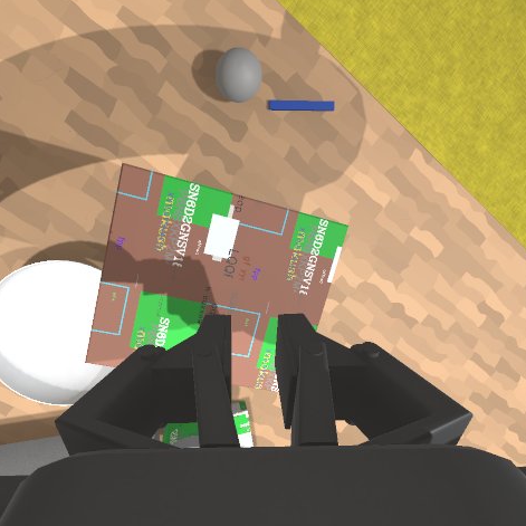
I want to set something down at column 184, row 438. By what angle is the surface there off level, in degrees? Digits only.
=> 90
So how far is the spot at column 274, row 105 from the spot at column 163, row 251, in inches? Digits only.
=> 10
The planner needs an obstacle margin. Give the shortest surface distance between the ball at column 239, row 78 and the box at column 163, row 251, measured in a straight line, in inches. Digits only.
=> 4
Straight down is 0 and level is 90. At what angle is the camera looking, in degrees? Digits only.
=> 16
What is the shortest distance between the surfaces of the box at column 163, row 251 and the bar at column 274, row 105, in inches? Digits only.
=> 4
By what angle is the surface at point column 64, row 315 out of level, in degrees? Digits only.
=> 0
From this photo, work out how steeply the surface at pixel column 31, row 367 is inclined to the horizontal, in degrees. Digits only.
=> 47
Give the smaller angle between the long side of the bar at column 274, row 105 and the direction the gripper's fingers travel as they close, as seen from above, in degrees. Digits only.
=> 2
